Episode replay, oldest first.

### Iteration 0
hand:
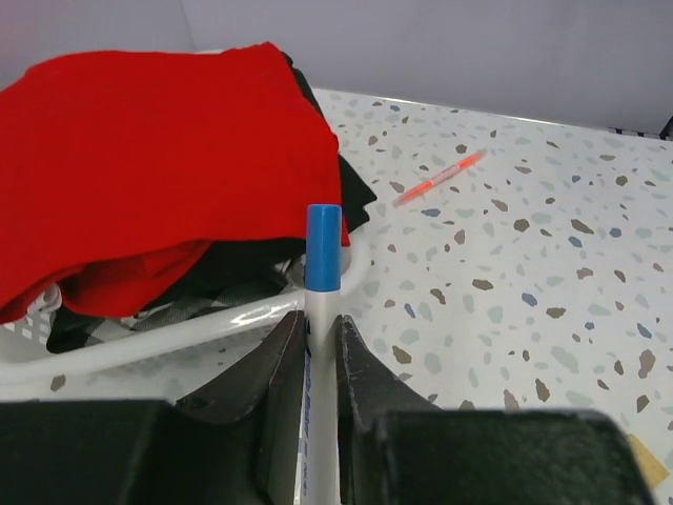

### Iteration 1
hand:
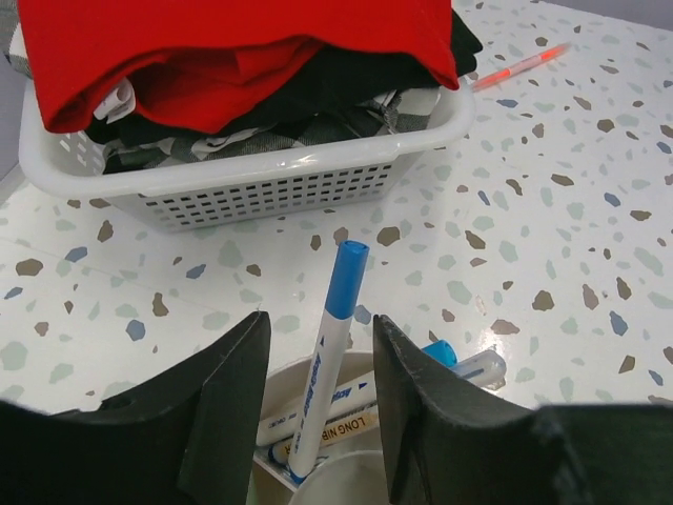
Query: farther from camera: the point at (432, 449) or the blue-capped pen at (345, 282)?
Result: The blue-capped pen at (345, 282)
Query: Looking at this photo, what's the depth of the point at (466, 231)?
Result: 337 millimetres
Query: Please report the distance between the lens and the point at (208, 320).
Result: 287 millimetres
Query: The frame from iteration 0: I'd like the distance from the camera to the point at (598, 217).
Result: 461 millimetres
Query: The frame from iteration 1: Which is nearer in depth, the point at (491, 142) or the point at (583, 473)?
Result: The point at (583, 473)
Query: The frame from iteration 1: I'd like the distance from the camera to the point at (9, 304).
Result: 284 millimetres
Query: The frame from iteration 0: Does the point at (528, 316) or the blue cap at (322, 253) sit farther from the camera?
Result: The point at (528, 316)
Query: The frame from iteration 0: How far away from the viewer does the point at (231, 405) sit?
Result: 71 millimetres
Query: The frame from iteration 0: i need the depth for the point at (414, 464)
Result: 31 millimetres
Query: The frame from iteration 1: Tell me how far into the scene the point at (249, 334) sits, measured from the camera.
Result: 118 millimetres
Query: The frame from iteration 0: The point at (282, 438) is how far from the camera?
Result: 82 millimetres
